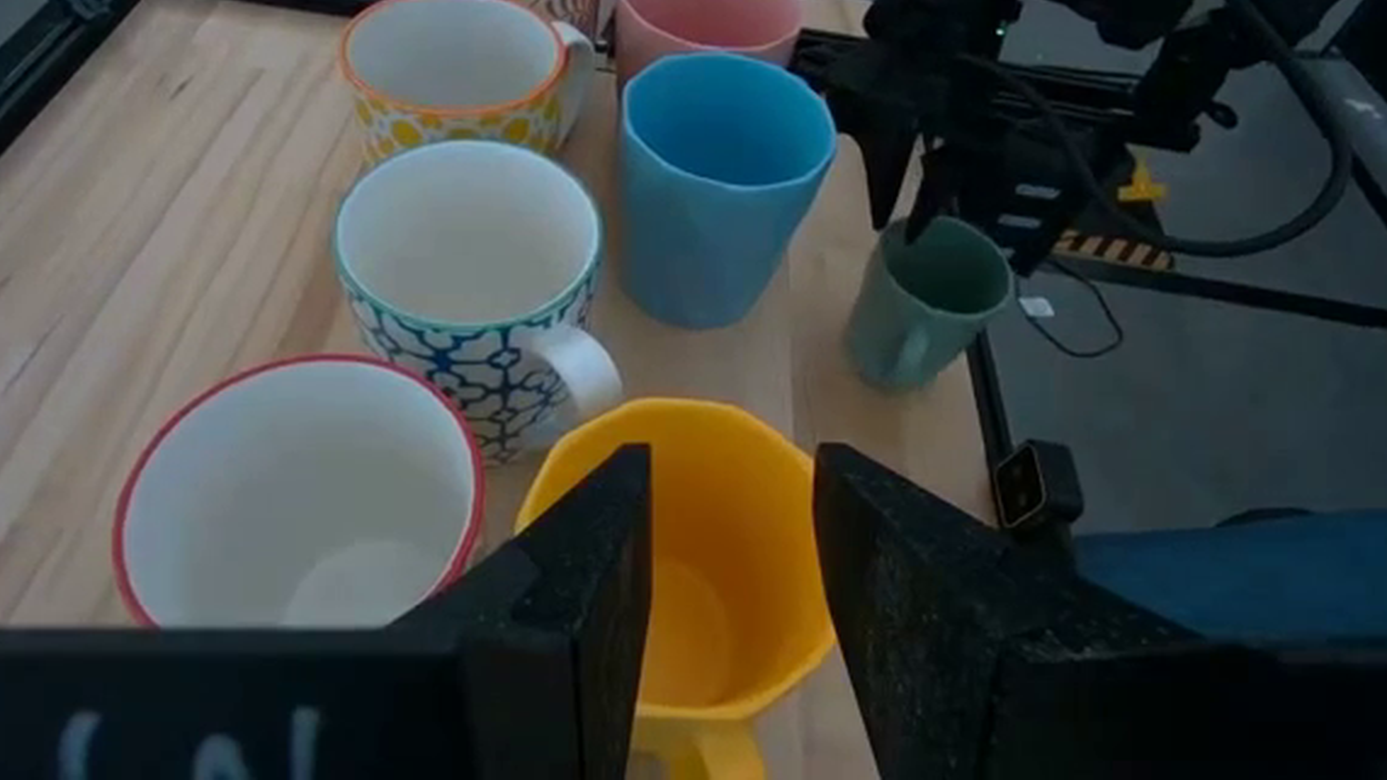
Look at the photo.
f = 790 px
Sliding the green mug @ (938, 278) straight sideways in the image until it meets the patterned mug @ (467, 219), which direction would it travel: left or right? Left
If you reflected this image in a mirror held along its side edge, would the reflection show the patterned mug @ (467, 219) to the right or left of the green mug @ (938, 278)? Right
If the camera may only move in a straight line, which of the green mug @ (938, 278) or the patterned mug @ (467, 219) is the shorter trip to bump? The patterned mug
